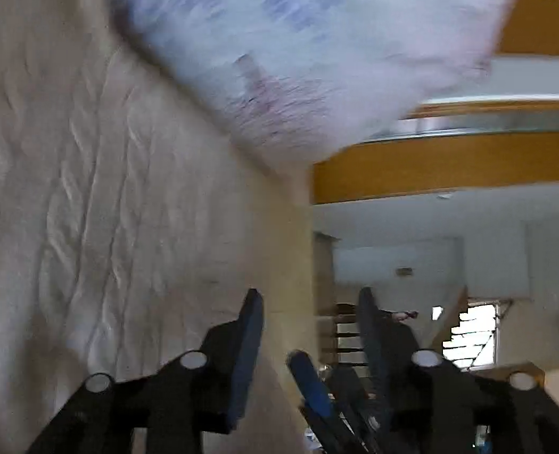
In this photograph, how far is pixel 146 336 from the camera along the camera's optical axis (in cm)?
17.8

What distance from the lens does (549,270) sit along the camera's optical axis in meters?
2.343

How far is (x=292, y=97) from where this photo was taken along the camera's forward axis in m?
0.233

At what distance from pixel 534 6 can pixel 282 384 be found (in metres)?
0.637

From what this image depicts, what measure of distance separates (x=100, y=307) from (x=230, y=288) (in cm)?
14.6

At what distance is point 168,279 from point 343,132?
0.684ft

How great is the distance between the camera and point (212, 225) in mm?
267

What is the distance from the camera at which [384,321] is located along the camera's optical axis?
0.307 ft

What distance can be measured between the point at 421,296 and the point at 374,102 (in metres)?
3.765

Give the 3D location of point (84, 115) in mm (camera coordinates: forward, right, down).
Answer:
(142, -103, -57)

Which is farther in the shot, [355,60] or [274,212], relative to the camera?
[274,212]

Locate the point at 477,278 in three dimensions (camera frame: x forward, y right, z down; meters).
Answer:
(3.096, 2.177, 0.585)

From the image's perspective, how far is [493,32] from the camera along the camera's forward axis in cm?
27.8

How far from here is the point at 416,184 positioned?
1550mm

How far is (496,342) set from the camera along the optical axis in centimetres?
299.6

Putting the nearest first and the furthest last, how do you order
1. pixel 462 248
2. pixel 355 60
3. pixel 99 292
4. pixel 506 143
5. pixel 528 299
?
pixel 99 292 → pixel 355 60 → pixel 506 143 → pixel 528 299 → pixel 462 248

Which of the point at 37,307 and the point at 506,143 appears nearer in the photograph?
the point at 37,307

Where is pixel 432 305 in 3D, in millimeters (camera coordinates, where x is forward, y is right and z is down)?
(3473, 1783, 941)

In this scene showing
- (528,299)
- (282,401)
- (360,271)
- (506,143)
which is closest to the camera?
(282,401)

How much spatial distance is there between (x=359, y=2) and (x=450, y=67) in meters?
0.174

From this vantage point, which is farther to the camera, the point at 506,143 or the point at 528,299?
the point at 528,299

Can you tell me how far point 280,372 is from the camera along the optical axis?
1.241 feet

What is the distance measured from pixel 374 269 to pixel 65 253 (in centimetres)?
391.2
